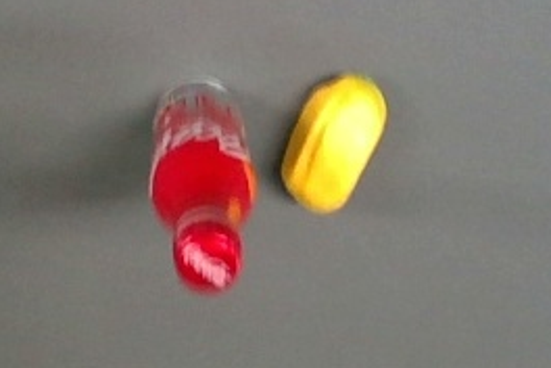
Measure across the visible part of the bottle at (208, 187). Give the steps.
Physical size ≈ 4.8 cm
Opposite edges: (151, 187), (255, 187)
Size in pixels = 255 - 151 = 104 px
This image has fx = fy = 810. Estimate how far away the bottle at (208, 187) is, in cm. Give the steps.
Distance = focal length · physical size / size in pixels = 810 · 4.8 / 104 = 37.4 cm
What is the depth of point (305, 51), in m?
0.473
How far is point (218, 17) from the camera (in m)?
0.466
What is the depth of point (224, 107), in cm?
44.6
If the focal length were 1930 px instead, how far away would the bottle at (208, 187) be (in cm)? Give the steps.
Distance = focal length · physical size / size in pixels = 1930 · 4.8 / 104 = 89.1 cm
